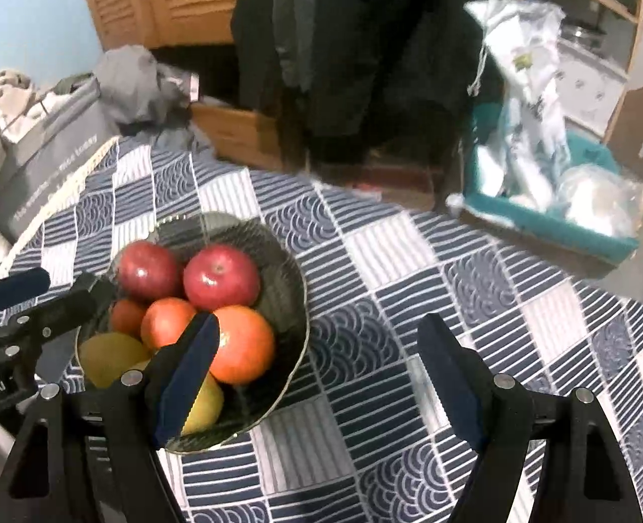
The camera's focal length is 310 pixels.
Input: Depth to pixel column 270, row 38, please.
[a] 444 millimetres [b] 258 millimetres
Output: [a] 444 millimetres
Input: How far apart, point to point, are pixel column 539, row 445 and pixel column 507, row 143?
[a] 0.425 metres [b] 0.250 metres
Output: [a] 0.425 metres
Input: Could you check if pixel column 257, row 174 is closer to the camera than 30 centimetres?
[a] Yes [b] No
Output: [b] No
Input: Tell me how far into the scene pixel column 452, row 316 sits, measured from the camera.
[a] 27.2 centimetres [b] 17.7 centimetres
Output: [a] 27.2 centimetres
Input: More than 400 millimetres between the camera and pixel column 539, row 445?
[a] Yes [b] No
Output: [b] No
